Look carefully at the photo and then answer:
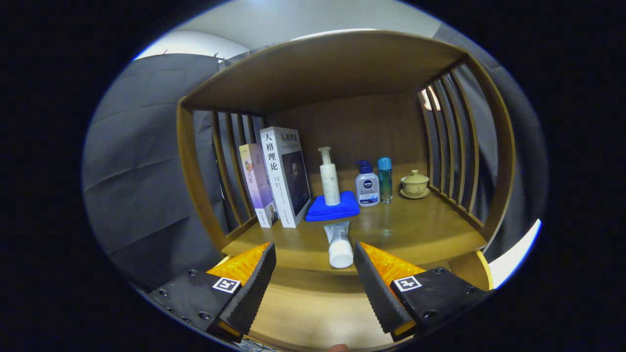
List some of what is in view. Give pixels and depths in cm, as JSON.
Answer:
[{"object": "pump bottle", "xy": [329, 178], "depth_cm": 41.9}, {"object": "cloth", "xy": [334, 210], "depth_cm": 38.2}, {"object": "squat bottle", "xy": [367, 187], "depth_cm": 39.5}, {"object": "worktop", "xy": [415, 230], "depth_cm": 25.9}, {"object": "lidded cup", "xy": [415, 184], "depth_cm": 37.3}, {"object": "slim teal bottle", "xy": [385, 178], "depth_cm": 39.3}]

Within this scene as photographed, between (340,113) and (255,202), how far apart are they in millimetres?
400

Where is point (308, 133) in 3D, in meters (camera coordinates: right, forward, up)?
(-0.030, 0.513, 0.187)

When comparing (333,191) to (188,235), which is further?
(188,235)

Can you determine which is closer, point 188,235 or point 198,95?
point 198,95

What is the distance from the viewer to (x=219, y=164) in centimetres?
33.0

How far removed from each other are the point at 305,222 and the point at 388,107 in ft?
1.531

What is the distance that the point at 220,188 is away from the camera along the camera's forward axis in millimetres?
767

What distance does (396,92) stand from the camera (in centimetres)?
39.5

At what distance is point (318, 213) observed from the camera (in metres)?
0.386

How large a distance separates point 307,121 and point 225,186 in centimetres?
34.9

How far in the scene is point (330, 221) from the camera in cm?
37.0

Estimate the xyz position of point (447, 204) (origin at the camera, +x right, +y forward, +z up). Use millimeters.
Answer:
(333, 308, -65)

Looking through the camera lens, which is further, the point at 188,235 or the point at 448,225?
the point at 188,235

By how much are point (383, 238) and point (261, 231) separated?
278 mm

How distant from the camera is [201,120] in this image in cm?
73.2

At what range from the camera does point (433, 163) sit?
0.400 meters

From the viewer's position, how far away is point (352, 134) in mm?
480
